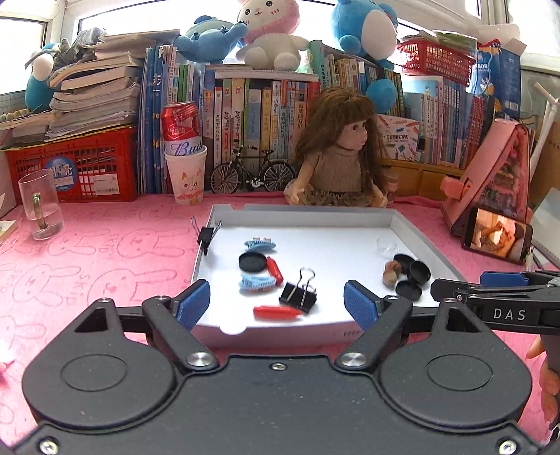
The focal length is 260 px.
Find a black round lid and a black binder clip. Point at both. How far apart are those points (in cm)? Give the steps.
Black round lid: at (251, 263), depth ≈ 30.2 cm
Black binder clip: at (302, 297), depth ≈ 24.8 cm
Gap across the image ≈ 6.0 cm
Depth gap = 30.2 - 24.8 = 5.4 cm
Total distance = √(gap across the image² + depth gap²) = √(6.0² + 5.4²) = 8.1 cm
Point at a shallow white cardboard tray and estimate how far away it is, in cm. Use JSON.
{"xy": [335, 242], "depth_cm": 37.4}
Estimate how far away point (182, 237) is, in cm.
35.9
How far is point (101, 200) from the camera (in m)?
0.452
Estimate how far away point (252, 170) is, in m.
0.527
